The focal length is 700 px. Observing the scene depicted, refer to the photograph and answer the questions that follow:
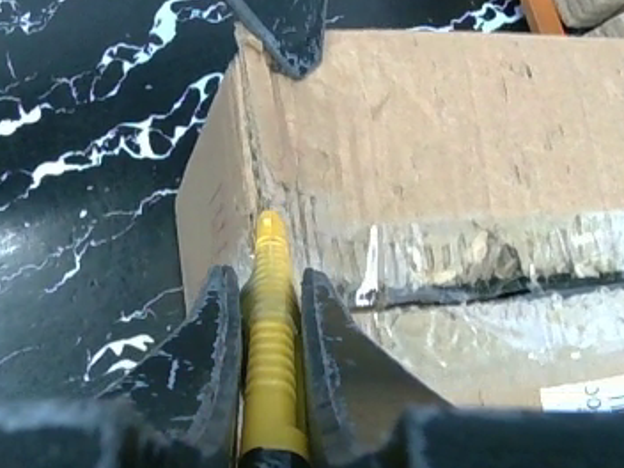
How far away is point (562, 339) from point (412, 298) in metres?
0.054

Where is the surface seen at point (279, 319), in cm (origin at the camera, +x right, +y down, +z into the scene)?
(-0.6, 1.5, 12.5)

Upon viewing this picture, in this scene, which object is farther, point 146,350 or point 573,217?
point 146,350

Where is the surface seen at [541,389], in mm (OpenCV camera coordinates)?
(72, 49, 224)

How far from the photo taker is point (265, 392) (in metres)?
0.105

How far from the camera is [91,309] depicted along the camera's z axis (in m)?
0.371

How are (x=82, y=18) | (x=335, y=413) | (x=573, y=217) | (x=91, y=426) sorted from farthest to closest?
(x=82, y=18), (x=573, y=217), (x=335, y=413), (x=91, y=426)

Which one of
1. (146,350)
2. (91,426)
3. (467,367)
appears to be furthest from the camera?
(146,350)

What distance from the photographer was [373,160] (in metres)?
0.227

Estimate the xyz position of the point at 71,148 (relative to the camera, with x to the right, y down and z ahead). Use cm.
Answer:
(-13.6, -4.9, 38.5)

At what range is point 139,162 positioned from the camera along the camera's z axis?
39.5 cm

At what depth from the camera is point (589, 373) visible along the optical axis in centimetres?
23.1

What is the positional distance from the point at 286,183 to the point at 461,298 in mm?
67

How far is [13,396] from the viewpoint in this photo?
351 mm

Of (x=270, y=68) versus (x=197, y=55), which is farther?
(x=197, y=55)

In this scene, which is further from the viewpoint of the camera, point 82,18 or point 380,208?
point 82,18

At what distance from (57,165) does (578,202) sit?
273 mm

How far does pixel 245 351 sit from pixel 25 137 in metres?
0.310

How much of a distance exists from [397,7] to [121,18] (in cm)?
18.6

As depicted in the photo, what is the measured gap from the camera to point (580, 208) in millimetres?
244

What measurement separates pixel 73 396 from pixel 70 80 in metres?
0.177

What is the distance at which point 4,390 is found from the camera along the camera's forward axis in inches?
13.76

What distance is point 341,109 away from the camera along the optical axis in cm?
22.9
